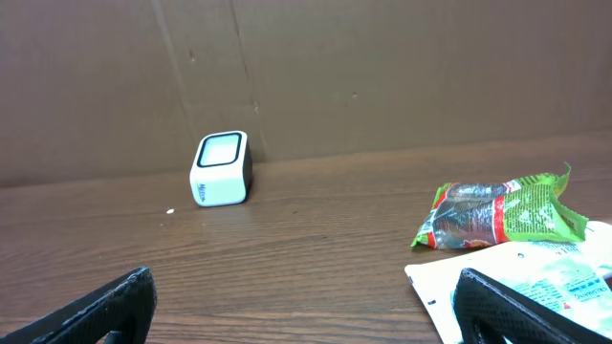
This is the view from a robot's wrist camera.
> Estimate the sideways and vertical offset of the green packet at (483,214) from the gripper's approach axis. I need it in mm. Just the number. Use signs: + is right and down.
[185, 103]
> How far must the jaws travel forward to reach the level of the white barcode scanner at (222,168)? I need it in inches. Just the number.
15.2
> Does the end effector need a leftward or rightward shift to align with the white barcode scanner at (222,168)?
left
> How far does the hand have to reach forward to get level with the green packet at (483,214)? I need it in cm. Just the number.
20.1
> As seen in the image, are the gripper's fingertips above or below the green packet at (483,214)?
below
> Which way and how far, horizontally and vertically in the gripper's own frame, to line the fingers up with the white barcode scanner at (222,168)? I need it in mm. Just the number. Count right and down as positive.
[-134, 135]
